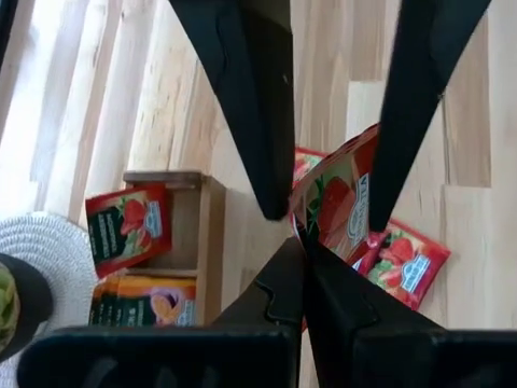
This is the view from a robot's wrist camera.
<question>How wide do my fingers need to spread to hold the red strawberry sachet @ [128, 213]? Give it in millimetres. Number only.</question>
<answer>70</answer>
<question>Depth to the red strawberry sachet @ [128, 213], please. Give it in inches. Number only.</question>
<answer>11.3</answer>
